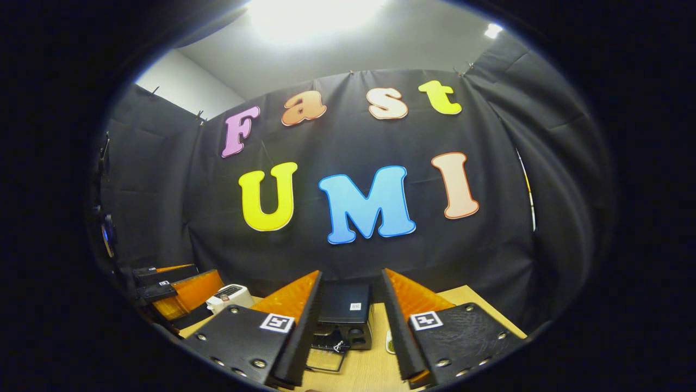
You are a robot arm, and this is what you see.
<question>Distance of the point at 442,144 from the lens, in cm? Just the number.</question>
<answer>64.8</answer>
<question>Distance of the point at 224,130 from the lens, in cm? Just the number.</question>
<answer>73.8</answer>
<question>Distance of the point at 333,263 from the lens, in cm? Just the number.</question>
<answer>66.3</answer>
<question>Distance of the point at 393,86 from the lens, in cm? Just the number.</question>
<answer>70.2</answer>
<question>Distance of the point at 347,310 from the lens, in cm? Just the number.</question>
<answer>38.6</answer>
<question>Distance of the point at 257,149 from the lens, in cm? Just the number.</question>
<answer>74.0</answer>
